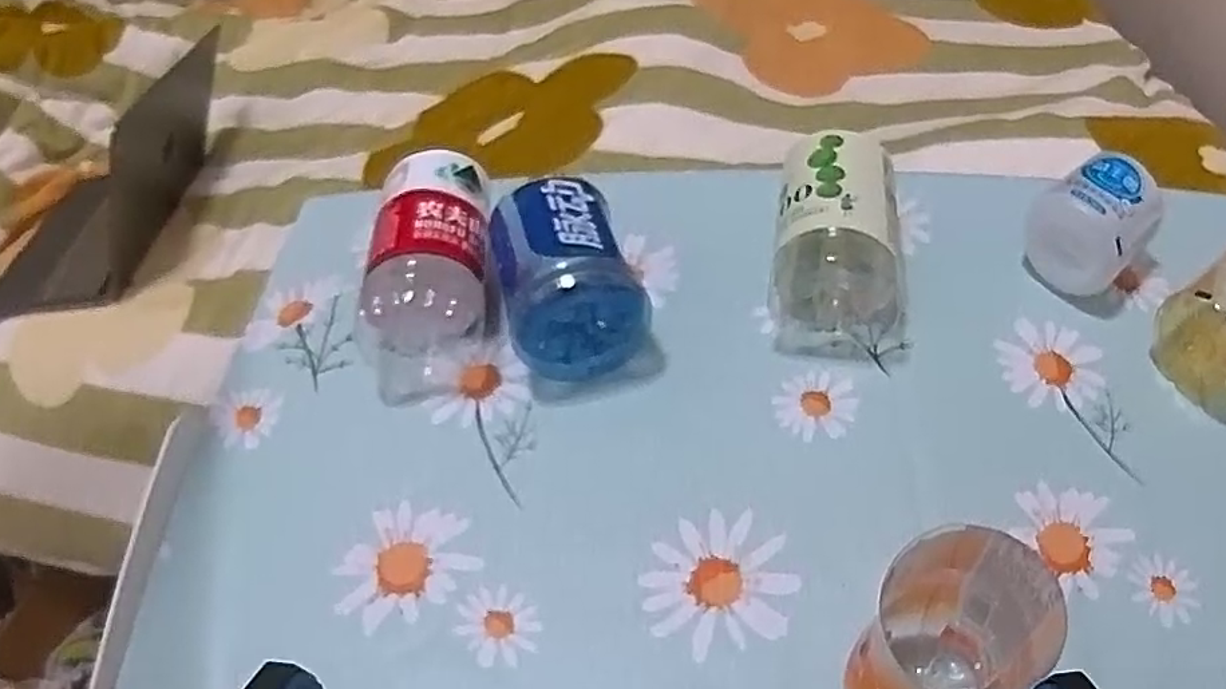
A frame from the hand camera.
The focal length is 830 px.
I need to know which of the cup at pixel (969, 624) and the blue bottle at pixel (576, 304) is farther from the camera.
The blue bottle
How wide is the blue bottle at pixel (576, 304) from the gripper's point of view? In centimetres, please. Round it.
6 cm
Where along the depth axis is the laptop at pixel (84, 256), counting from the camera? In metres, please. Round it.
0.75 m
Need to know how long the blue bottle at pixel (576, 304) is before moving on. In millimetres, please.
100 mm
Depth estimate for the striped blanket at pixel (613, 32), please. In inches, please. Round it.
34 in
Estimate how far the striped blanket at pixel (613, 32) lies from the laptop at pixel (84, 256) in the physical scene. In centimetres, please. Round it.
67 cm
